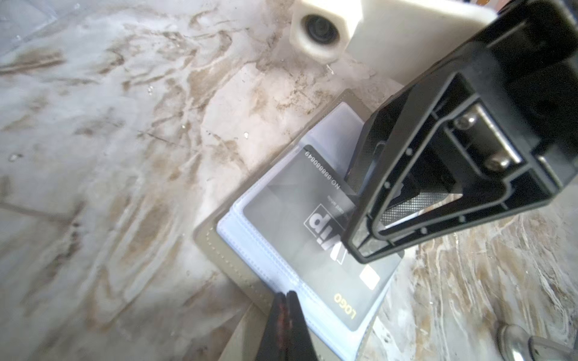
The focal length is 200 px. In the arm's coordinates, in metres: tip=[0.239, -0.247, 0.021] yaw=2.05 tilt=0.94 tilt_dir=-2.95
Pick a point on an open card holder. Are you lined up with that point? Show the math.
Open card holder: at (212, 246)
Going straight down, the gripper lands at: (278, 301)
Error right in the image ~ -0.035 m
Error up in the image ~ 0.023 m
Image right, in the arm's axes = (cos(yaw), sin(yaw)) = (cos(2.05), sin(2.05)) = (-0.461, 0.887)
Image up, in the arm's axes = (-sin(yaw), cos(yaw)) = (-0.887, -0.461)
Move = error right * image right + error up * image up = -0.035 * (-0.461, 0.887) + 0.023 * (-0.887, -0.461) = (-0.004, -0.042) m
Target = tip + move = (0.239, -0.247) + (-0.004, -0.042) = (0.235, -0.289) m
Distance to move = sqrt((-0.004)**2 + (-0.042)**2) = 0.042 m
Lined up (within 0.02 m)? 0.042 >= 0.02, so no
